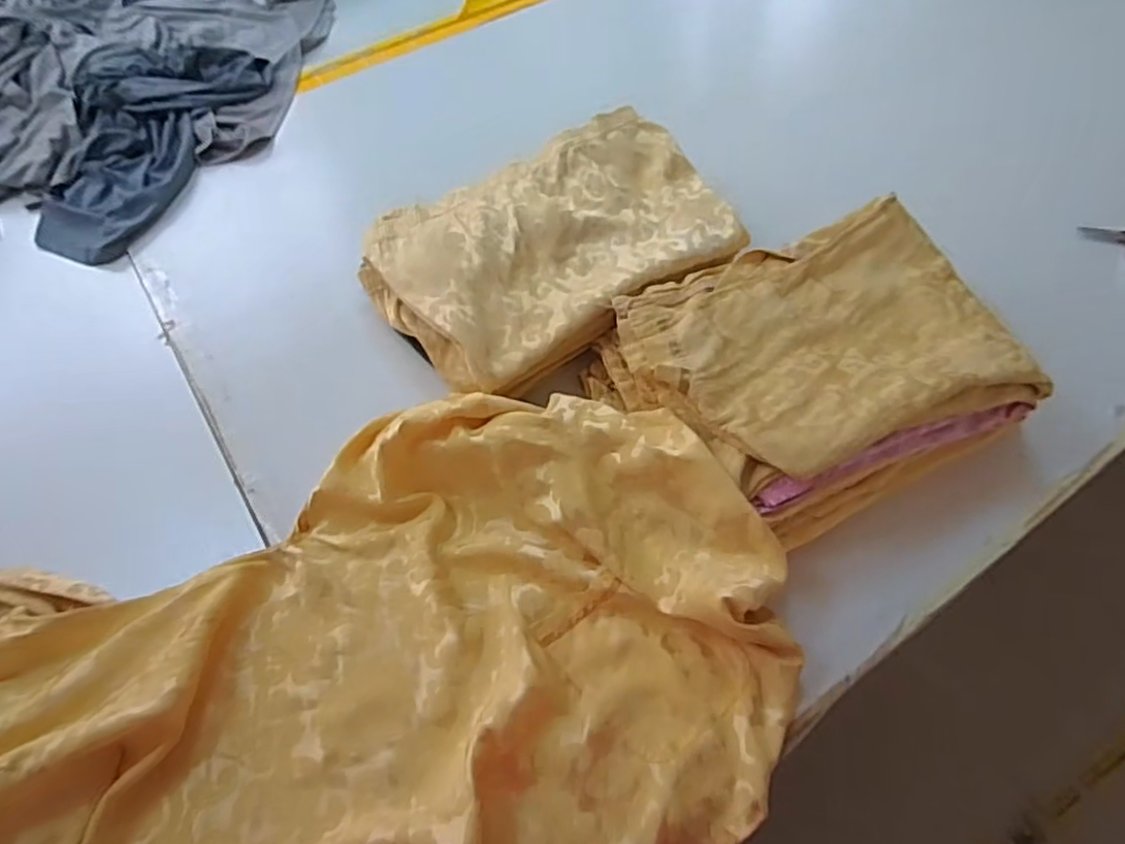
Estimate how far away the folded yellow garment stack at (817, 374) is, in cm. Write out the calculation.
Edge pixels: (590, 397), (912, 215)
True size ~ 37.7 cm
Apparent size = sqrt((912 - 590)**2 + (397 - 215)**2) = 370 px
Focal length ~ 680 px
Depth = focal length * true size / apparent size = 680 * 37.7 / 370 = 69.3 cm
